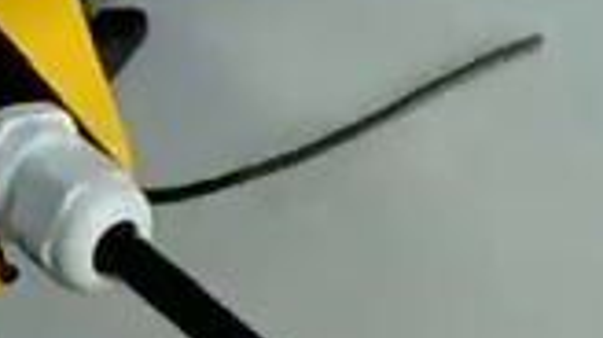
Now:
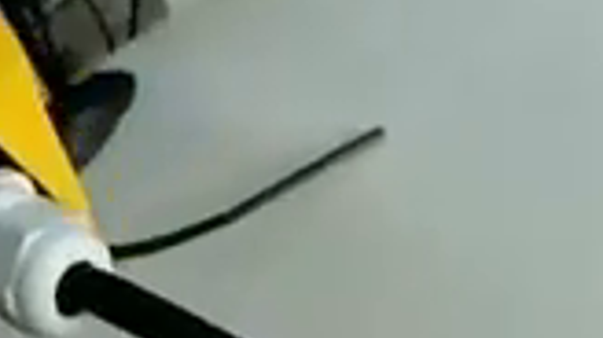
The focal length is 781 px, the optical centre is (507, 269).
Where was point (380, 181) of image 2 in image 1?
[407, 151]
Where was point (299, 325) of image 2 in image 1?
[300, 300]
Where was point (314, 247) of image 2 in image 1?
[321, 220]
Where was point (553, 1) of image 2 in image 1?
out of view
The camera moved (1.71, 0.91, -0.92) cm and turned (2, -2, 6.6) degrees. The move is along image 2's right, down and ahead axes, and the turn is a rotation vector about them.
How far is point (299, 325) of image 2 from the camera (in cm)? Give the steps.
In image 1: (300, 300)
Lens distortion: small
Without the rotation = (300, 300) rotated by (-2, 2, -6.6) degrees = (335, 349)
Parallax in x = 335 - 299 = 36 px
Pixels from centre = 335 - 507 = -172 px
Depth = (focal length * move right - pixels from centre * move ahead) / parallax = (781 * 1.71 - (-172) * (-0.92)) / 36 = (1335.51 - 158.24) / 36 = 1177.27 / 36 = 32.7 cm
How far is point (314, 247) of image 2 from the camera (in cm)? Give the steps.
In image 1: (321, 220)
Lens distortion: small
Without the rotation = (321, 220) rotated by (-2, 2, -6.6) degrees = (347, 267)
Parallax in x = 347 - 314 = 33 px
Pixels from centre = 347 - 507 = -160 px
Depth = (focal length * move right - pixels from centre * move ahead) / parallax = (781 * 1.71 - (-160) * (-0.92)) / 33 = (1335.51 - 147.2) / 33 = 1188.31 / 33 = 36.0 cm
